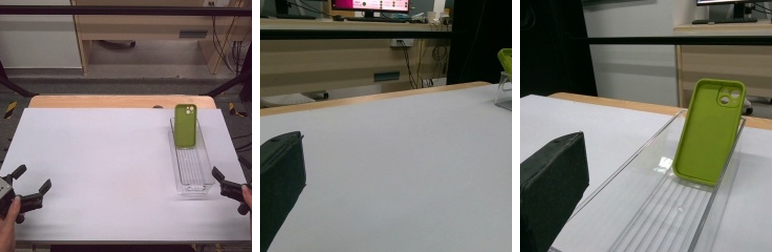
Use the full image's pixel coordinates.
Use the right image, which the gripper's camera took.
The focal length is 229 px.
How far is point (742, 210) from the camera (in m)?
0.261
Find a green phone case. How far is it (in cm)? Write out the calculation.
Position in the image: (710, 130)
Opposite edges: (696, 181), (724, 80)
Size in pixels = sqrt((724 - 696)**2 + (181 - 80)**2) = 105 px
Real size ~ 15.2 cm
Depth = focal length * real size / size in pixels = 229 * 15.2 / 105 = 33.2 cm
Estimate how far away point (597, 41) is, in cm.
142.6
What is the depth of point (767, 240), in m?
0.225
